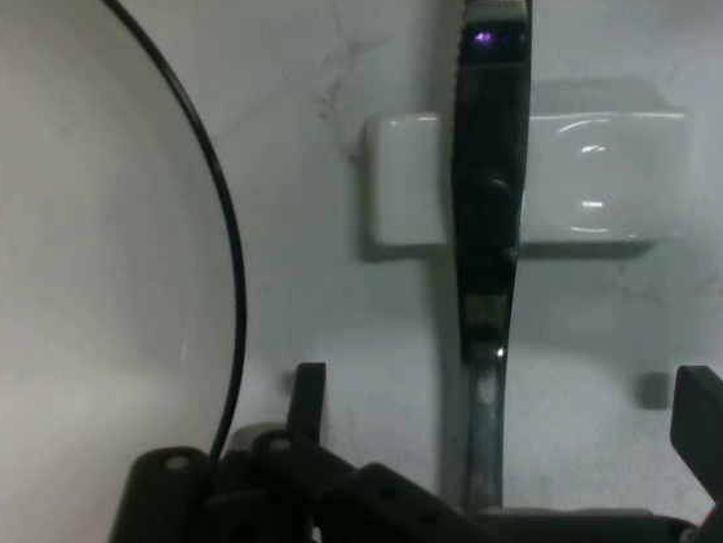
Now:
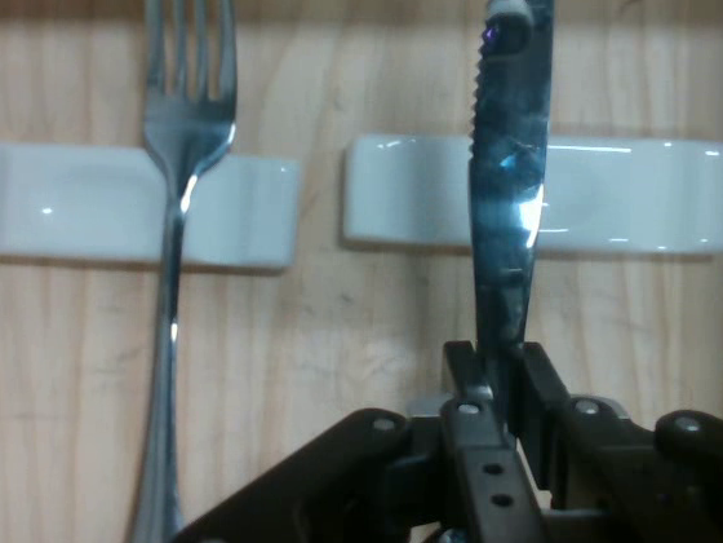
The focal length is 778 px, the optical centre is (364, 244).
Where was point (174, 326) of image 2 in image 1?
out of view
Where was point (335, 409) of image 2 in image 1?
out of view
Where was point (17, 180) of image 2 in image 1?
out of view
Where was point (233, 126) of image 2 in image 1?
out of view
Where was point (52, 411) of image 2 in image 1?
out of view
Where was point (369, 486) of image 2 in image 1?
moved
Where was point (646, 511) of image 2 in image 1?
on the gripper
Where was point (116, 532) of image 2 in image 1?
out of view
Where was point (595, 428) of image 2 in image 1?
on the gripper
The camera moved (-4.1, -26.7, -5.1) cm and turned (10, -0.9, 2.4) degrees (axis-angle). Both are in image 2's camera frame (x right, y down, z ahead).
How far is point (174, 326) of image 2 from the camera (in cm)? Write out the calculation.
In image 1: out of view, so can't triangulate
Depth ≈ 24.5 cm
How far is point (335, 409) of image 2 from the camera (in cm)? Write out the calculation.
In image 1: out of view, so can't triangulate
Depth ≈ 24.5 cm
